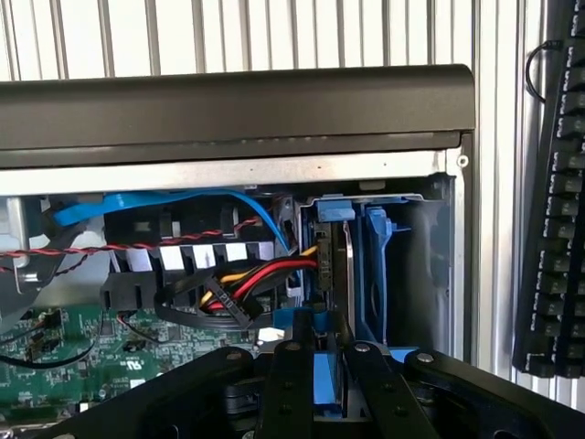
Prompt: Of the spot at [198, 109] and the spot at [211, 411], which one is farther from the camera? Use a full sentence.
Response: Of the spot at [211, 411] and the spot at [198, 109], the more distant from the viewpoint is the spot at [198, 109].

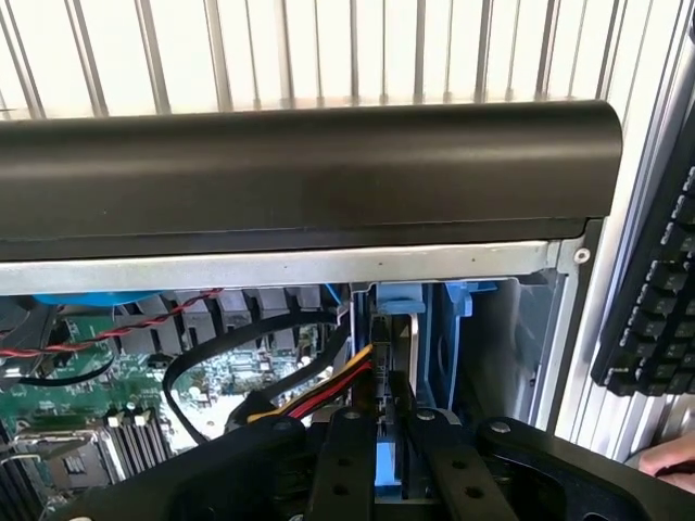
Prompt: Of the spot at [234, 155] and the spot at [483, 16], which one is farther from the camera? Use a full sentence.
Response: Of the spot at [483, 16] and the spot at [234, 155], the more distant from the viewpoint is the spot at [483, 16].

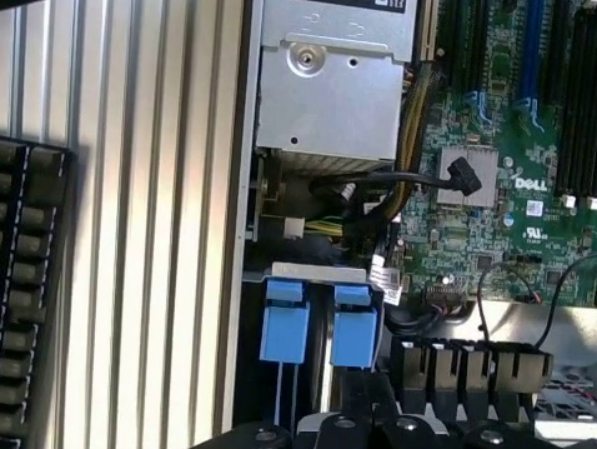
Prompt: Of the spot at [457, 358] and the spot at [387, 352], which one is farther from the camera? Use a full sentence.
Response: Of the spot at [387, 352] and the spot at [457, 358], the more distant from the viewpoint is the spot at [387, 352].

